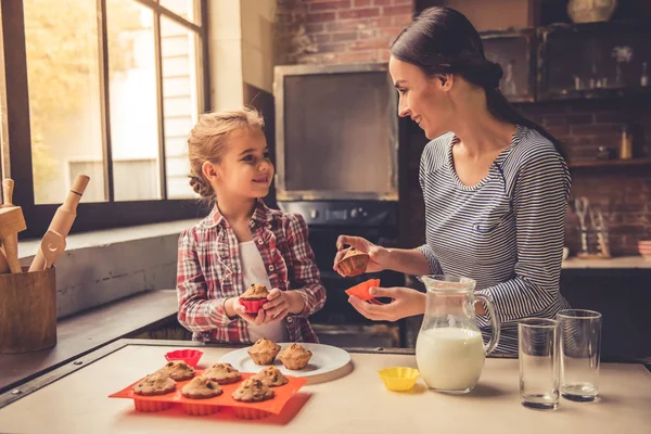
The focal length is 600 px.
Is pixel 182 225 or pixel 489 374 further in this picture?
pixel 182 225

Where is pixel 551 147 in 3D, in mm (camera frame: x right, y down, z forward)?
(511, -158, 1363)

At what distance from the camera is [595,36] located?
3.32 m

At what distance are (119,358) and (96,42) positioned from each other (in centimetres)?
173

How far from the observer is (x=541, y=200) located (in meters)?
1.32

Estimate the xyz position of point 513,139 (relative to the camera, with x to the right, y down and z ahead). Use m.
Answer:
(0.45, -0.19, 1.45)

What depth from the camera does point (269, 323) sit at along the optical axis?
1.65 metres

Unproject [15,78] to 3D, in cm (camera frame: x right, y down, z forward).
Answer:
(-106, -47, 206)

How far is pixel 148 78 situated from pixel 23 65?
0.94 m

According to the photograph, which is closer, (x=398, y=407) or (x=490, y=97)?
(x=398, y=407)

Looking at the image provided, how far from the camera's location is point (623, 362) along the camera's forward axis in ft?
3.87

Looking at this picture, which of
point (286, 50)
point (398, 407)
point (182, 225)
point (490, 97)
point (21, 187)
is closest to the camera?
point (398, 407)

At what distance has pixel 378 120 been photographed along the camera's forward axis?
3.16 meters

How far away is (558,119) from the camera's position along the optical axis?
149 inches

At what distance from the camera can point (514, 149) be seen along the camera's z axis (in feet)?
4.63

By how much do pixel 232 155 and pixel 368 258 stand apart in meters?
0.56

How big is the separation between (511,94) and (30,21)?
2466mm

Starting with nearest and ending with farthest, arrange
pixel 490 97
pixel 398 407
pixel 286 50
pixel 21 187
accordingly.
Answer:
pixel 398 407 → pixel 490 97 → pixel 21 187 → pixel 286 50

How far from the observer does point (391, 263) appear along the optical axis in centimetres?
158

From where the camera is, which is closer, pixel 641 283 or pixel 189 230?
pixel 189 230

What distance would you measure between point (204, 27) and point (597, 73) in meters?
2.22

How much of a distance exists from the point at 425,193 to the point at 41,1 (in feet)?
5.20

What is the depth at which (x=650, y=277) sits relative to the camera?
3162 mm
